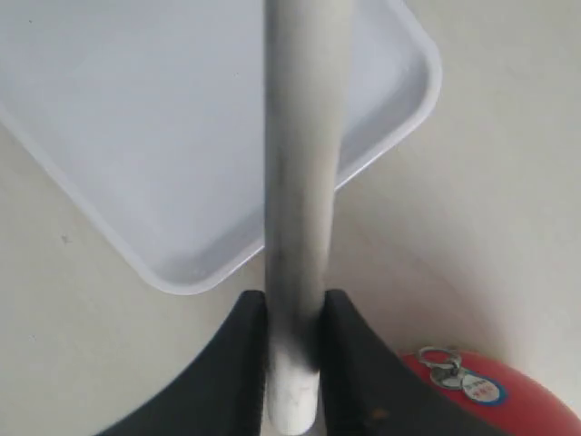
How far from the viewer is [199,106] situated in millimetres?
232

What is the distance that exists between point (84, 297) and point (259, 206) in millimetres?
113

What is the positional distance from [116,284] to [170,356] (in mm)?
51

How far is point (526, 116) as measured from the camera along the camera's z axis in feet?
0.75

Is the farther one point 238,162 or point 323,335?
point 238,162

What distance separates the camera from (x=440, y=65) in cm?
22.5

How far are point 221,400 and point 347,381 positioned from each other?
0.86 inches

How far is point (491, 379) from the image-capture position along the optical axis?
7.77 inches

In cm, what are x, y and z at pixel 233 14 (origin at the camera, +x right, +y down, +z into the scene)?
(-2.8, -9.3, 22.5)

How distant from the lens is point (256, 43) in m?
0.23

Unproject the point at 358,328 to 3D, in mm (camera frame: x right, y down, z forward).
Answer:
(14, 27, 94)

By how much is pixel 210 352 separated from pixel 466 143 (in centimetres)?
19.0

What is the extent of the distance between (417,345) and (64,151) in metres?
0.22

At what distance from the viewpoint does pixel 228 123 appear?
0.765 feet

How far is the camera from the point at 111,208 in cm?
24.4

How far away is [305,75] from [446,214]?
0.18m

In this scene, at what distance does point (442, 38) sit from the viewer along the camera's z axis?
8.81 inches

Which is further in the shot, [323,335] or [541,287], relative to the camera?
[541,287]

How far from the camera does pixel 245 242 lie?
0.798 ft

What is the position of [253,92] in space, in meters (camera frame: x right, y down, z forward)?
(-0.018, -0.055, 0.230)

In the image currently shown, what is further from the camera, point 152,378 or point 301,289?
point 152,378
